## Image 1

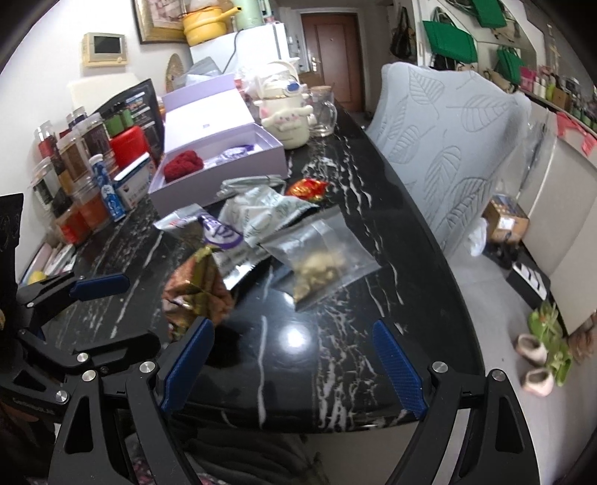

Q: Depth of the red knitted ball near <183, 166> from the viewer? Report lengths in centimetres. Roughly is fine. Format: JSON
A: {"result_cm": 37}
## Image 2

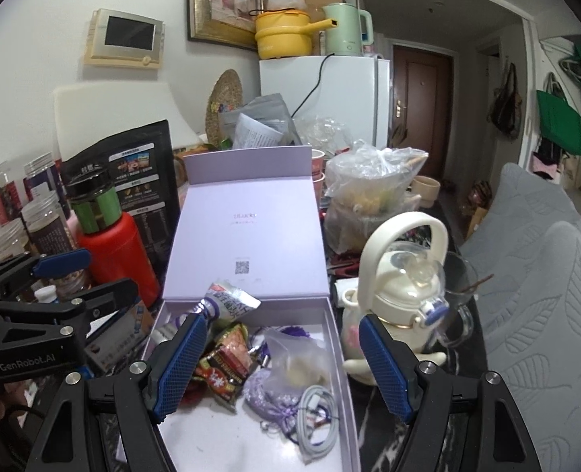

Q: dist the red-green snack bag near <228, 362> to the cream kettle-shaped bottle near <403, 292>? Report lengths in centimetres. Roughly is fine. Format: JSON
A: {"result_cm": 19}
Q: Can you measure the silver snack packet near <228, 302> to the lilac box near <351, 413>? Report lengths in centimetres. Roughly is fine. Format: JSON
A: {"result_cm": 18}
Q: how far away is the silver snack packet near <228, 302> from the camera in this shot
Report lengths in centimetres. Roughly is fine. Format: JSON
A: {"result_cm": 27}
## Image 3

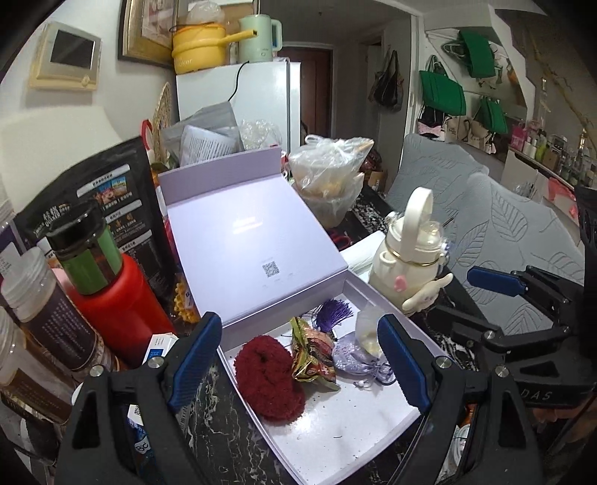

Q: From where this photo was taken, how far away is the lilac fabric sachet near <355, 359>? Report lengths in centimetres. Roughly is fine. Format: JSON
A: {"result_cm": 25}
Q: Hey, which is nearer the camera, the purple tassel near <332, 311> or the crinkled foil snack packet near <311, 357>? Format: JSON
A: {"result": "crinkled foil snack packet"}
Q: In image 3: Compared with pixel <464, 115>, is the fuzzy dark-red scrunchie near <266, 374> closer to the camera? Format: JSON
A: {"result": true}
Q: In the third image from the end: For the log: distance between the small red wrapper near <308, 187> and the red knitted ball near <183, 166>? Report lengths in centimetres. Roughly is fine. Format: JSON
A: {"result_cm": 26}
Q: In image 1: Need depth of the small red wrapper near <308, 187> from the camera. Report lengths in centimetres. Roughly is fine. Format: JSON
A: {"result_cm": 28}
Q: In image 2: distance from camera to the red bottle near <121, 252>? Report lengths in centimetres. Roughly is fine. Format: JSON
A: {"result_cm": 29}
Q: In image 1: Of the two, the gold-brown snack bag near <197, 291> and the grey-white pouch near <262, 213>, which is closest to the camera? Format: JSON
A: {"result": "gold-brown snack bag"}
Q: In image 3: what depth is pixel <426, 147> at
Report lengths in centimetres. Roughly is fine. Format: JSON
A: {"result_cm": 75}
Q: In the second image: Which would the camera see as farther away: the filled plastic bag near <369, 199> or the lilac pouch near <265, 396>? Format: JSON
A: {"result": "filled plastic bag"}
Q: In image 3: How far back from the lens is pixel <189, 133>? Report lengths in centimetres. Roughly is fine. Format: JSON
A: {"result_cm": 43}
